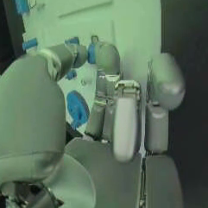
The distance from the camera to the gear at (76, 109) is 22 centimeters.
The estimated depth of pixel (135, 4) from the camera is 10 centimeters.
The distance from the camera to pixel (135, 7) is 10 centimeters.
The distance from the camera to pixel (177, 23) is 9 centimeters.
